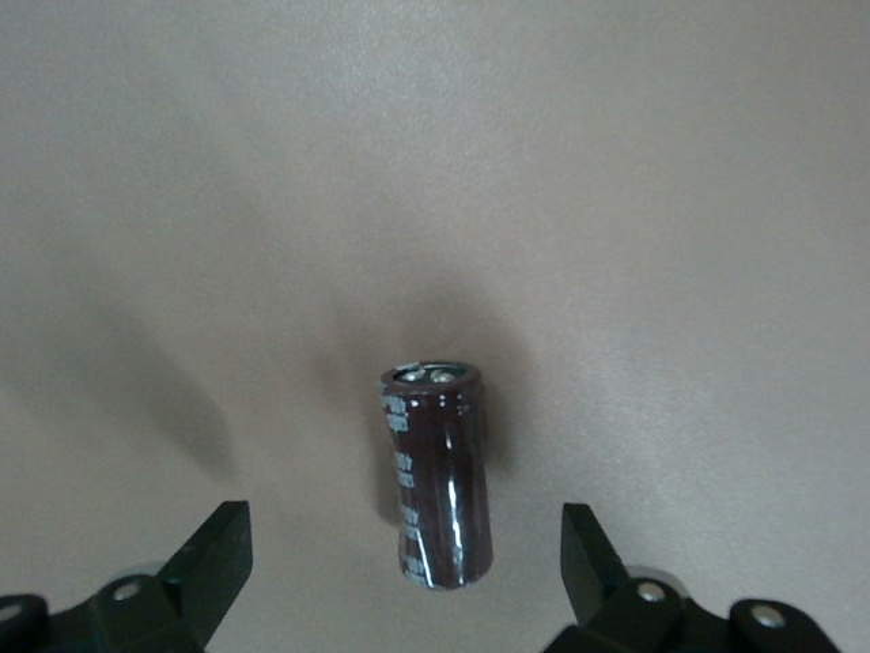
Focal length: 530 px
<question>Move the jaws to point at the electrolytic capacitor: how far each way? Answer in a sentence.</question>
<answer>The move is 0.9 cm to the right and 2.6 cm up.</answer>
